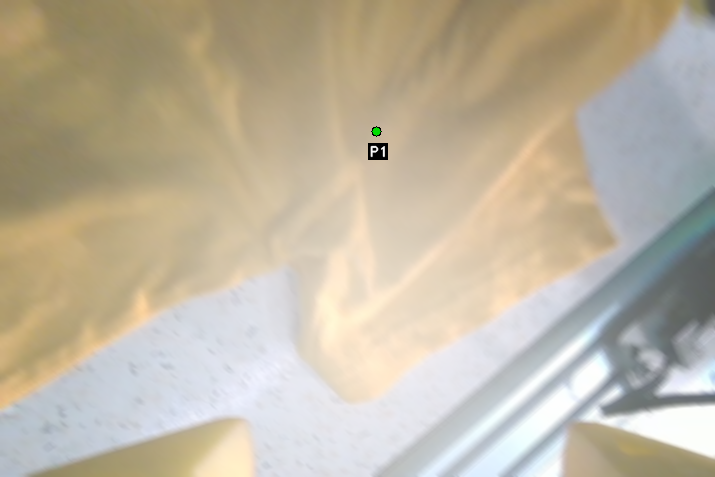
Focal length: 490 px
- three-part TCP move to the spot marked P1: 13 mm left; 33 mm up; 126 mm forward
